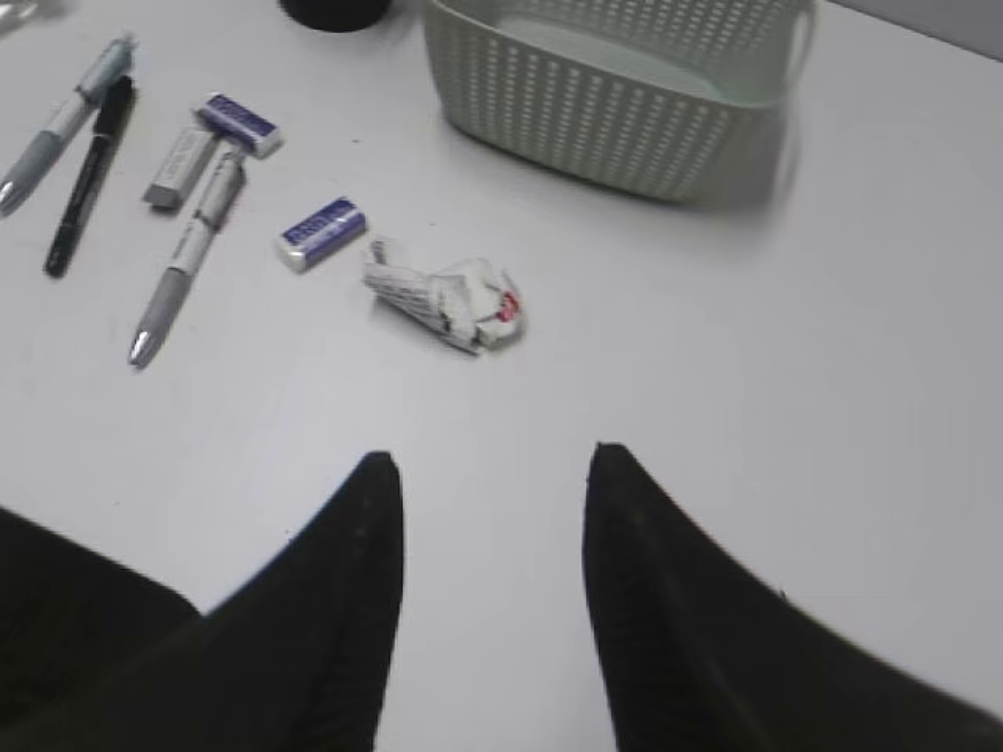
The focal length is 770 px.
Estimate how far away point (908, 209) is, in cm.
48.8
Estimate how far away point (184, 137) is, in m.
0.434
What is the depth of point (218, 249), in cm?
41.1
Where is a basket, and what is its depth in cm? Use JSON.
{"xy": [627, 110], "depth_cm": 40.0}
